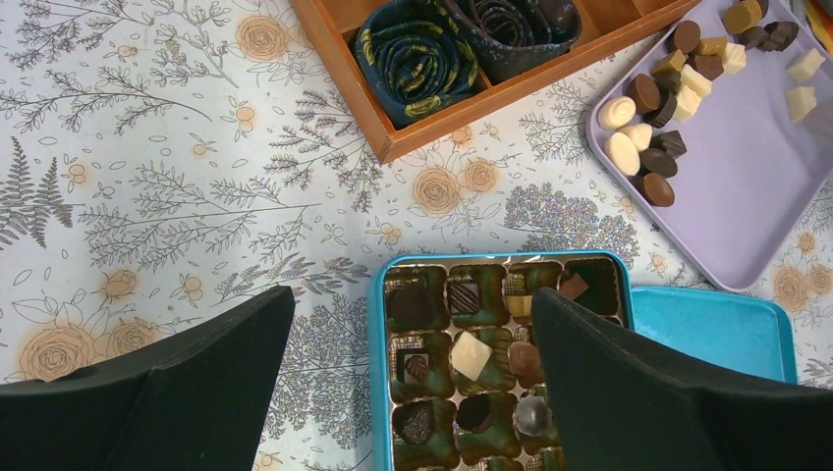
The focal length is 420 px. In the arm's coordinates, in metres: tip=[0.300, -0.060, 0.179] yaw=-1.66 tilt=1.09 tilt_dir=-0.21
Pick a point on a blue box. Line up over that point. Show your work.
Blue box: at (377, 342)
Where the gripper would land: (366, 308)
Offset right in the picture ≈ 0.007 m
Offset up in the picture ≈ -0.021 m
Picture right, in the arm's axes = (cos(yaw), sin(yaw)) = (cos(-1.66), sin(-1.66)) = (-0.089, -0.996)
Picture up, in the arm's axes = (-sin(yaw), cos(yaw)) = (0.996, -0.089)
Move = offset right × picture right + offset up × picture up = 0.007 × (-0.089, -0.996) + (-0.021) × (0.996, -0.089) = (-0.022, -0.005) m
Goal = tip + move = (0.300, -0.060) + (-0.022, -0.005) = (0.278, -0.065) m
Length of the move = √((-0.022)² + (-0.005)²) = 0.023 m
Already lined up (within 0.02 m)? 0.023 ≥ 0.02, so no
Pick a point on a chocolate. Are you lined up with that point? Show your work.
Chocolate: at (650, 93)
Where the gripper would land: (366, 308)
Offset right in the picture ≈ 0.252 m
Offset up in the picture ≈ 0.197 m
Picture right, in the arm's axes = (cos(yaw), sin(yaw)) = (cos(-1.66), sin(-1.66)) = (-0.089, -0.996)
Picture up, in the arm's axes = (-sin(yaw), cos(yaw)) = (0.996, -0.089)
Move = offset right × picture right + offset up × picture up = 0.252 × (-0.089, -0.996) + 0.197 × (0.996, -0.089) = (0.174, -0.269) m
Goal = tip + move = (0.300, -0.060) + (0.174, -0.269) = (0.474, -0.329) m
Length of the move = √(0.174² + (-0.269)²) = 0.320 m
Lined up (within 0.02 m)? 0.320 ≥ 0.02, so no
